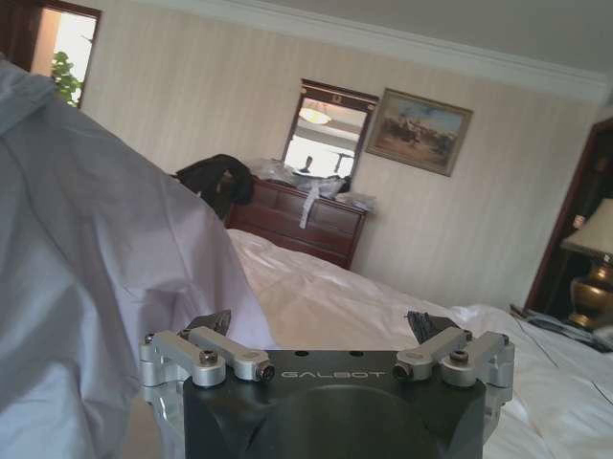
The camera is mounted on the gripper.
Where along the depth axis is the spot at pixel <511, 188>, counting from the camera? No need to be exact. Use a full sentence.
The spot at pixel <511, 188> lies at roughly 11 ft from the camera.
How far does the camera sit from the spot at pixel <470, 107>? No need to be exact. Use a full sentence.
The spot at pixel <470, 107> has a depth from the camera of 11 ft.
How far off is the spot at pixel <559, 265> from whoever took this picture? No need to be exact. Use a full sentence.
The camera is separated from the spot at pixel <559, 265> by 10 ft.
